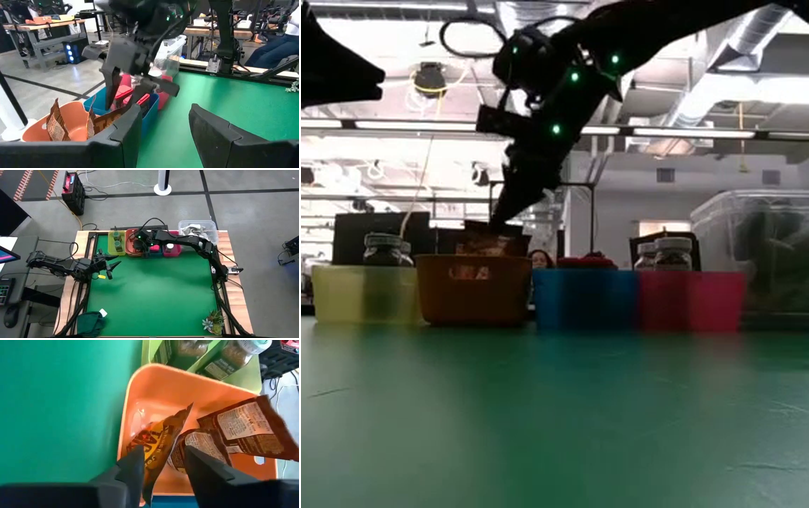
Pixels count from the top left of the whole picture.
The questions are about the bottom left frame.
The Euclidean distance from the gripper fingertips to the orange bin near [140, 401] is 13.7 cm.
